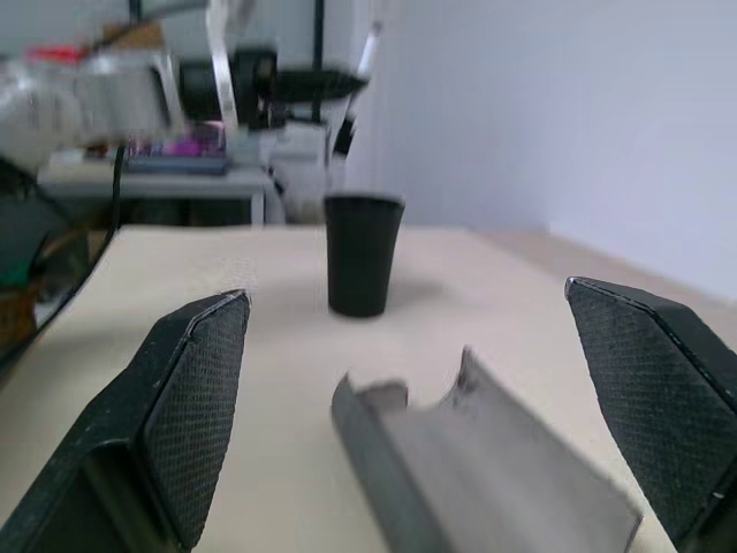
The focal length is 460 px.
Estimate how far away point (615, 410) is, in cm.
8.3
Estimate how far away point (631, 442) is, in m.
0.08
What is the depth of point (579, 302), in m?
0.09
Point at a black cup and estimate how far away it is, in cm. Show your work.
Pixel: (359, 275)
Edges: (328, 256), (393, 256)
Span in the image = 393 - 328 = 65 px
Actual span ≈ 6.5 cm
Distance = focal length * actual span / span in the image = 460 * 6.5 / 65 = 46.0 cm
